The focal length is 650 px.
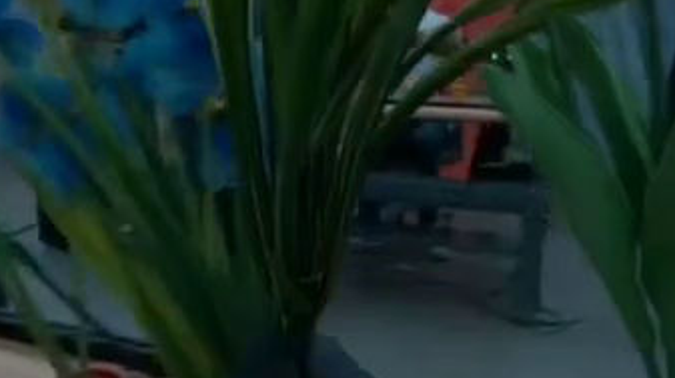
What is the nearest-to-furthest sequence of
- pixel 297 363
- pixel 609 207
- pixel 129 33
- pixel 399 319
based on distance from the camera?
1. pixel 297 363
2. pixel 129 33
3. pixel 609 207
4. pixel 399 319

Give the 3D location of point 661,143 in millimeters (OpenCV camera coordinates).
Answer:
(95, -13, 212)

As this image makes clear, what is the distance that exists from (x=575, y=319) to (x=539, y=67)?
2850 millimetres

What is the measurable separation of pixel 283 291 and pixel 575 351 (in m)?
2.677

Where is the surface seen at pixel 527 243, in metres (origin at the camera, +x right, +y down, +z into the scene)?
(0.763, 0.230, 2.810)

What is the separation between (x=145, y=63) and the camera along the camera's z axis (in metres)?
0.137

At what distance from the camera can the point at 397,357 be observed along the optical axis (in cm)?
237.2

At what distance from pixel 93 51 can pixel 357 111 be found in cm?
6.9

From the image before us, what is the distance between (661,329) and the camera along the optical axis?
0.213m

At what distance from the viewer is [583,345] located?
2604 millimetres

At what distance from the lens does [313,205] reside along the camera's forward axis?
0.338 ft

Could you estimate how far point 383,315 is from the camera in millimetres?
2735

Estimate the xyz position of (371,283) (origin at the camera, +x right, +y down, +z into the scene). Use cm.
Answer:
(14.6, 44.0, 305.0)

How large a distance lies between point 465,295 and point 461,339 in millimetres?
454

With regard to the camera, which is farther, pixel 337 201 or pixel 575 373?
pixel 575 373

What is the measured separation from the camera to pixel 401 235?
3214mm

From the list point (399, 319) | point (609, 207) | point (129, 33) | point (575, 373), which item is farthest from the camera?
point (399, 319)

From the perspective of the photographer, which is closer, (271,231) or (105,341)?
(271,231)

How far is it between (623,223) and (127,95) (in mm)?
149

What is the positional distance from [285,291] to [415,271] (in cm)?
317.3

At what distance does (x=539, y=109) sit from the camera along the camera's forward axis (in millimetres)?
200

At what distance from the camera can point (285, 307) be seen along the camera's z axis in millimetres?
105
